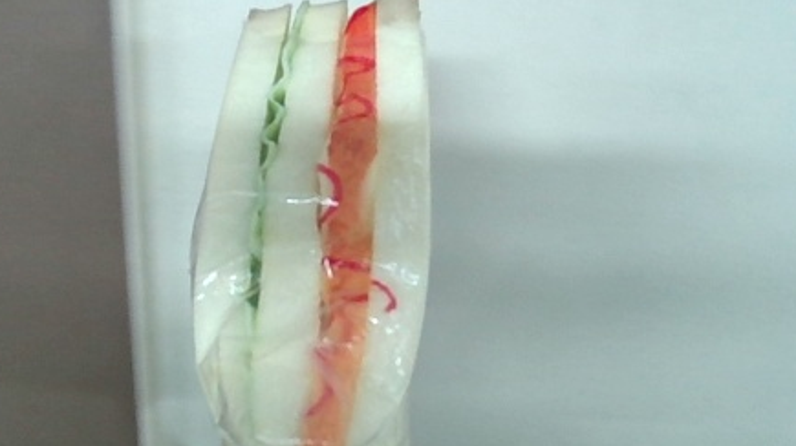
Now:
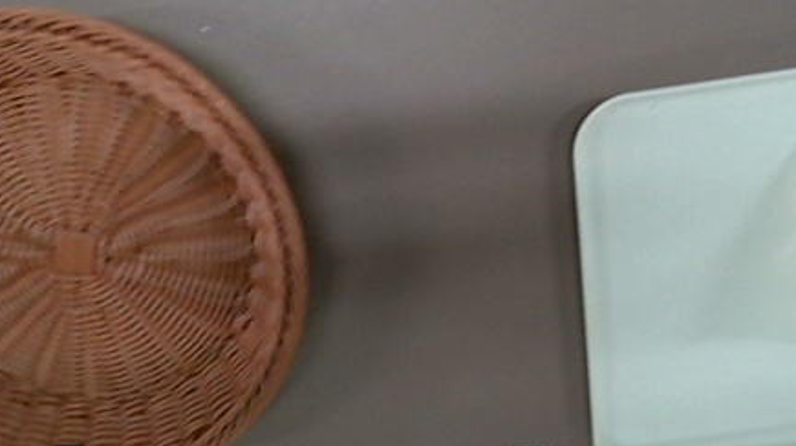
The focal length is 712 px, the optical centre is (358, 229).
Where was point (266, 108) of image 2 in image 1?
out of view
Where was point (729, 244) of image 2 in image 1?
hidden
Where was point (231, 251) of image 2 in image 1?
out of view
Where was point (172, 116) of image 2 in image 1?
out of view
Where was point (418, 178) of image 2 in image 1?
out of view
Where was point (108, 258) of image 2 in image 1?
out of view
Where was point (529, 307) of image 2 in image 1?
[57, 228]
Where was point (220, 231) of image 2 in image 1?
out of view
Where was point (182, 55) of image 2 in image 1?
out of view
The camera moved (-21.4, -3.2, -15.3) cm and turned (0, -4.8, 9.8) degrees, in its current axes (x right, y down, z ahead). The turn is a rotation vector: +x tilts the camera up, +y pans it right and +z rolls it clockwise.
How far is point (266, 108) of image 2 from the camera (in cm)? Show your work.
Same point in image 1: out of view, so can't triangulate
Depth by eye ≈ 43.1 cm
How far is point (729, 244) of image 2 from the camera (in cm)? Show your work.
Same point in image 1: hidden, so can't triangulate
Depth by eye ≈ 45.0 cm
